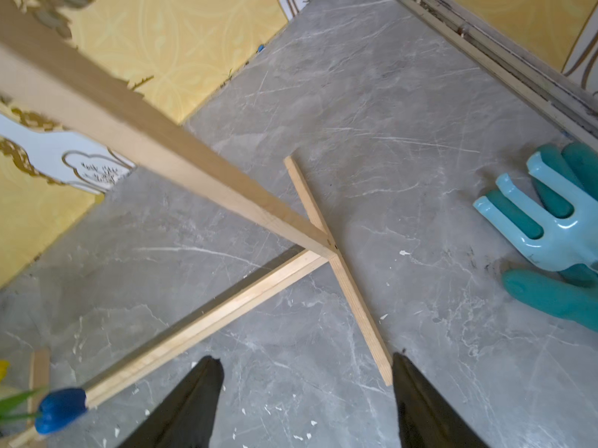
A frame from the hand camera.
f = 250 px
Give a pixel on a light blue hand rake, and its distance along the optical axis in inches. (x=561, y=229), 8.8 inches
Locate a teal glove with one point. (x=573, y=298)
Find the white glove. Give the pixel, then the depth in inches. I don't see any white glove in this image.
